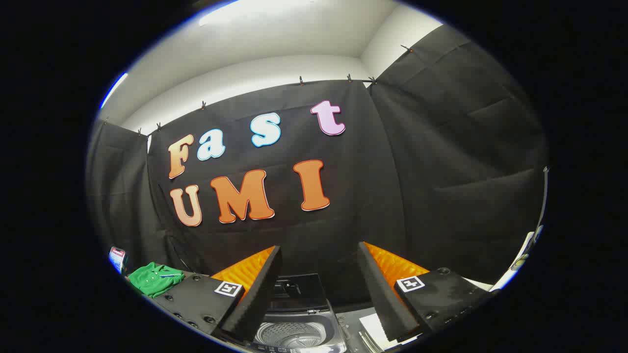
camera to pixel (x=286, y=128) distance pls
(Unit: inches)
38.0
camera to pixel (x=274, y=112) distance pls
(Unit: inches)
38.9
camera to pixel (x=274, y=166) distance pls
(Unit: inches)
36.1
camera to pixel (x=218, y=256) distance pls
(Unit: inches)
34.2
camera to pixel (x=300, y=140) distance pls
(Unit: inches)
37.5
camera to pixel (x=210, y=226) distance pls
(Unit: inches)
34.2
